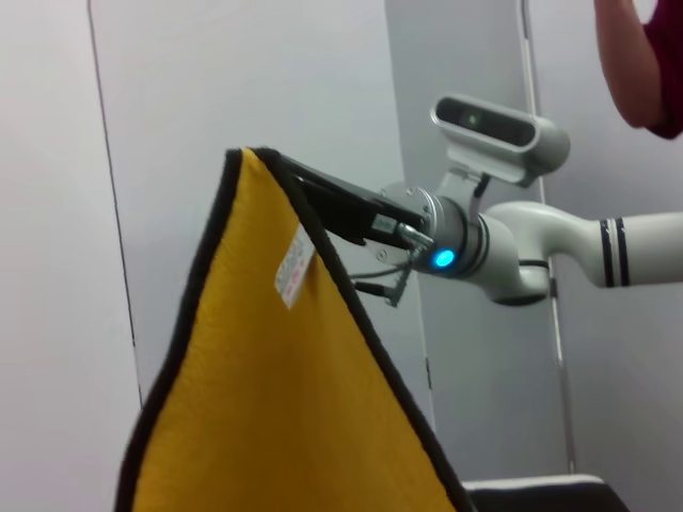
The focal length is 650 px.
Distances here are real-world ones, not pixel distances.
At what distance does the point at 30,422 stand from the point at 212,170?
0.38m

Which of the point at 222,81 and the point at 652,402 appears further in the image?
the point at 652,402

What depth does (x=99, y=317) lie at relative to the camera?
31.54 inches

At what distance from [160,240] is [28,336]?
0.24m

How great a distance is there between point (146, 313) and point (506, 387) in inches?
30.02

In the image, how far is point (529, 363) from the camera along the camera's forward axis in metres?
1.31

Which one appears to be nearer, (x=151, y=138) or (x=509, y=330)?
(x=151, y=138)

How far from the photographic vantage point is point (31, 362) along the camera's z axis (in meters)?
0.67

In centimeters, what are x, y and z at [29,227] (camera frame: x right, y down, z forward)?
(-32.4, -3.3, 69.8)

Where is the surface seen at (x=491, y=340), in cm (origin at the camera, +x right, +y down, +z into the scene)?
(31.4, 16.4, 130.4)

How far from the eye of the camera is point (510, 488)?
2.580 ft

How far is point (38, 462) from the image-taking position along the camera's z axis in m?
0.66

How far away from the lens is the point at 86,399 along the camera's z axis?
75.5cm

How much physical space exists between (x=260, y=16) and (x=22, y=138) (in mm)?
331

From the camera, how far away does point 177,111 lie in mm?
859

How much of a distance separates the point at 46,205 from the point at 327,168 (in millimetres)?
337

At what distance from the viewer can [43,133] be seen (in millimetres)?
741

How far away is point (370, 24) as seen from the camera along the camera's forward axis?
0.84 metres

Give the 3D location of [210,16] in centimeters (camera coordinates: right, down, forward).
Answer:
(-16.0, -31.4, 84.8)

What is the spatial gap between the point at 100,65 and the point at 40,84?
4.95 inches

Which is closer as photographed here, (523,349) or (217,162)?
(217,162)
